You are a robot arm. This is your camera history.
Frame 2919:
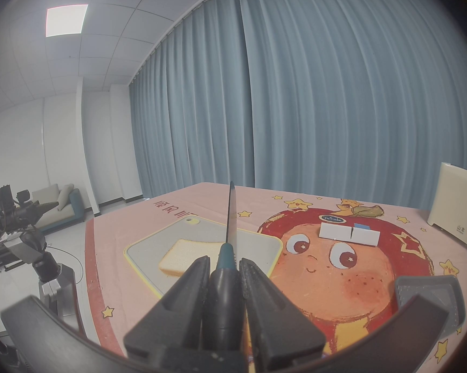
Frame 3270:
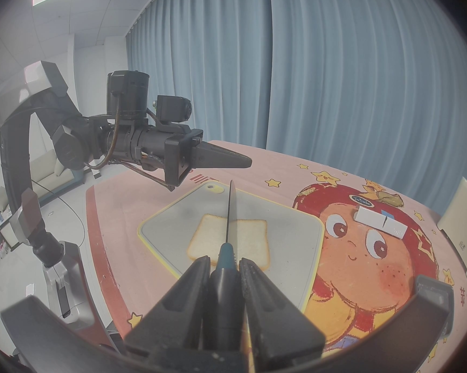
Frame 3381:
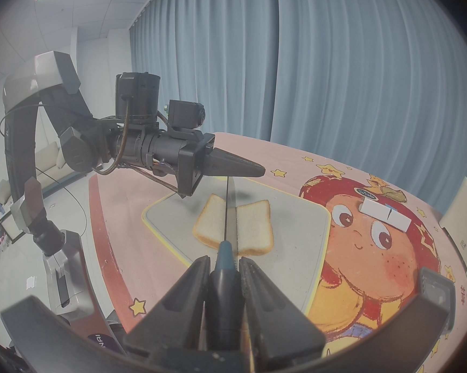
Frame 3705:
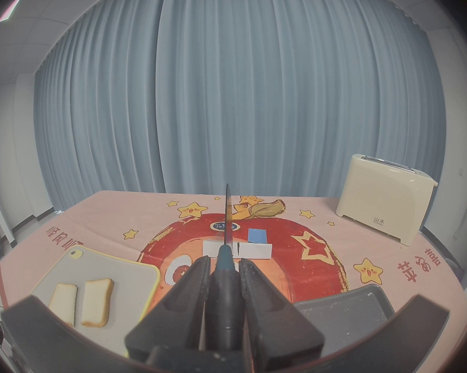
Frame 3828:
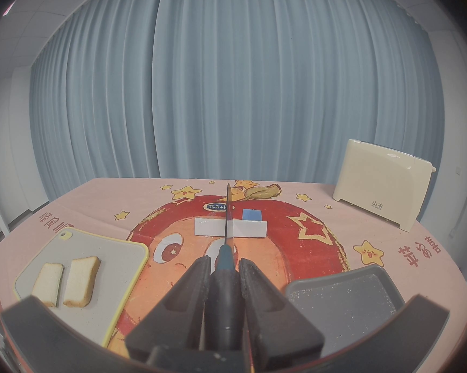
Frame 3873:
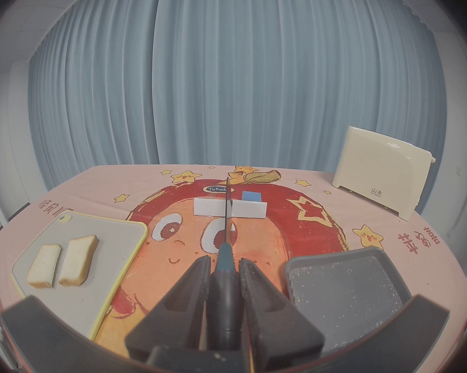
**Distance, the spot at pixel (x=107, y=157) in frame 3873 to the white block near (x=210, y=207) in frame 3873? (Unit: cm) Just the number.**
140

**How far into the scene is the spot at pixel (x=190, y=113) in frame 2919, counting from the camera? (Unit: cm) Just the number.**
141

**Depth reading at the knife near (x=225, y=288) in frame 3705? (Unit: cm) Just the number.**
7

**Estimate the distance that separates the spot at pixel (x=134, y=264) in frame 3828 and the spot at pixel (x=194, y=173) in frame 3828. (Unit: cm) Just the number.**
85

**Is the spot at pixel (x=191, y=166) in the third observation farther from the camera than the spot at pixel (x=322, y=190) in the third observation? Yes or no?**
no

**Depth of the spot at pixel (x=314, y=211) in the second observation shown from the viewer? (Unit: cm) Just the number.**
24

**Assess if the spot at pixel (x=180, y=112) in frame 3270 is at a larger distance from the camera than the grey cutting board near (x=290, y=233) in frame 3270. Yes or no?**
no

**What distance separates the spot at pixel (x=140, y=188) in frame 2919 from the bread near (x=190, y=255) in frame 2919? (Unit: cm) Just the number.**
352

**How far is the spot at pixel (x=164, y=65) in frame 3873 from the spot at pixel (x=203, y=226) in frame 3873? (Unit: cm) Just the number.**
103

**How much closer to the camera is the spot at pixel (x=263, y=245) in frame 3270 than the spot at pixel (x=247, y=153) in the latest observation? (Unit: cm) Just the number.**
74

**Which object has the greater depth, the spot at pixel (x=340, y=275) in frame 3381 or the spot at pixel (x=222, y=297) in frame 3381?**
spot at pixel (x=340, y=275) in frame 3381

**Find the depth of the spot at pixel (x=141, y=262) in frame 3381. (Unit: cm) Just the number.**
13

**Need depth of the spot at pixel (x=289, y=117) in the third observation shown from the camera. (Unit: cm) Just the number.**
86

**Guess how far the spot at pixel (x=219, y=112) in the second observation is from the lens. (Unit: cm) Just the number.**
118

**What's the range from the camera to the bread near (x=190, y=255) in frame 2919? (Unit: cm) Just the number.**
20

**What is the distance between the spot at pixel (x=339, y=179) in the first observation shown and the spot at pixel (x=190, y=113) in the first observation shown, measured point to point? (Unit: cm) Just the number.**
153

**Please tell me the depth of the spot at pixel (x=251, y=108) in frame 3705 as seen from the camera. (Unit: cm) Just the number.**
78

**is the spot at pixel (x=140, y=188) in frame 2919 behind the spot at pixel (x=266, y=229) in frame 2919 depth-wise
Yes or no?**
yes

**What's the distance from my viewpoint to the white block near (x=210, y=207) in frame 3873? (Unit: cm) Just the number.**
22

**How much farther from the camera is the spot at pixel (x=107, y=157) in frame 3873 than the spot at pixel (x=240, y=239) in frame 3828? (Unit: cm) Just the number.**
78

